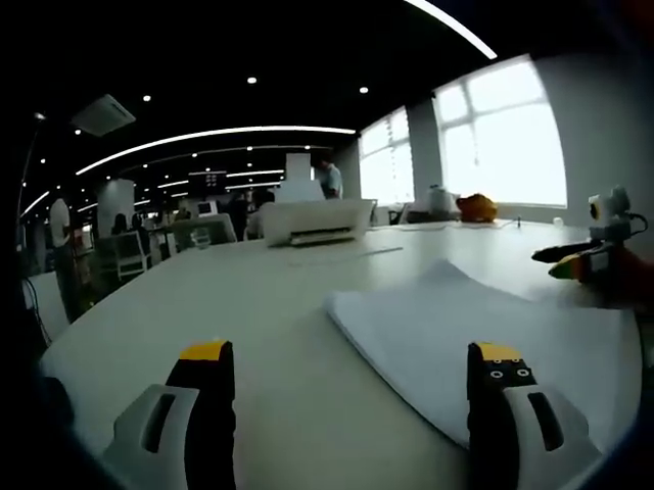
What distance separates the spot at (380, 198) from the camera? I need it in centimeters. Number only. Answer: 417.6
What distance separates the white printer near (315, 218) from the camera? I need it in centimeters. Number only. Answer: 79.2
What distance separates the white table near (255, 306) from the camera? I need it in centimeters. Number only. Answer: 25.1
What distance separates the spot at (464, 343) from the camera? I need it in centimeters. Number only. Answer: 14.9
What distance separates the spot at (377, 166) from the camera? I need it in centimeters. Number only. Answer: 413.1
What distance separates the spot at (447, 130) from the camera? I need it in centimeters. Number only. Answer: 246.3
